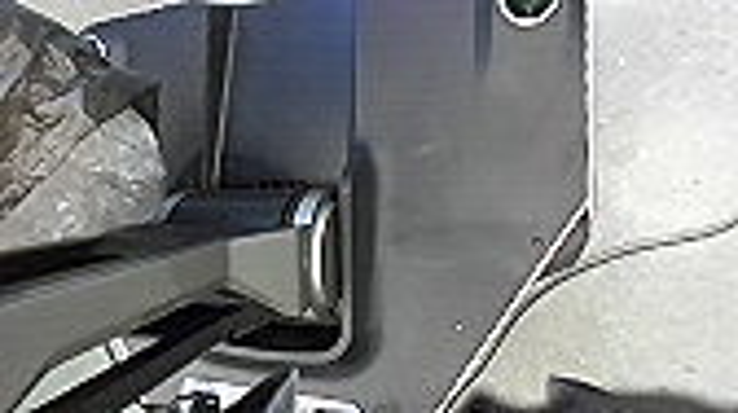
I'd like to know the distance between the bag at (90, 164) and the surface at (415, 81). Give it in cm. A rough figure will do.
about 34 centimeters
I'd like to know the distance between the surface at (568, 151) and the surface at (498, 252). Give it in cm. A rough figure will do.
about 14 centimeters
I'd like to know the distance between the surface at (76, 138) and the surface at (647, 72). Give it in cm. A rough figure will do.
about 68 centimeters
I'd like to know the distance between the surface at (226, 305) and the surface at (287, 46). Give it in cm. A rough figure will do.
about 36 centimeters
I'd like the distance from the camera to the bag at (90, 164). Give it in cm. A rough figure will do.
about 30 centimeters
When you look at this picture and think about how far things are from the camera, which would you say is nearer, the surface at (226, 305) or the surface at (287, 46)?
the surface at (226, 305)
